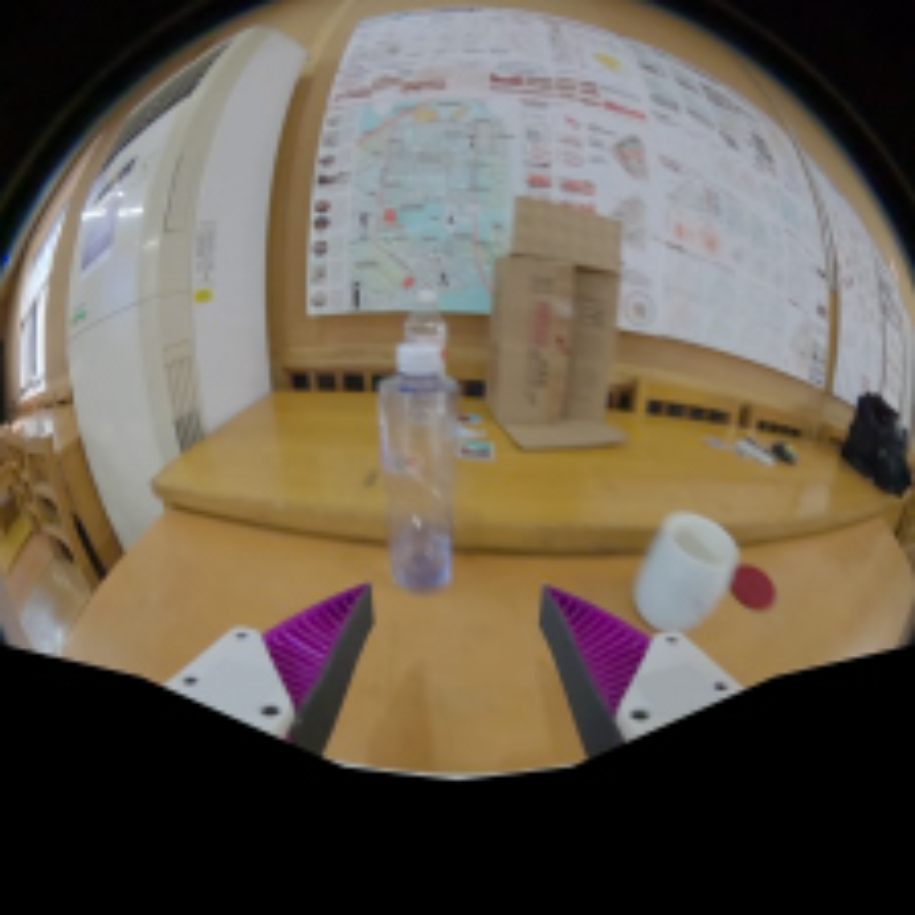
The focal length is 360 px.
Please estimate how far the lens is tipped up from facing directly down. around 63 degrees
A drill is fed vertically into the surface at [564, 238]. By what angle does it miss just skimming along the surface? around 1 degree
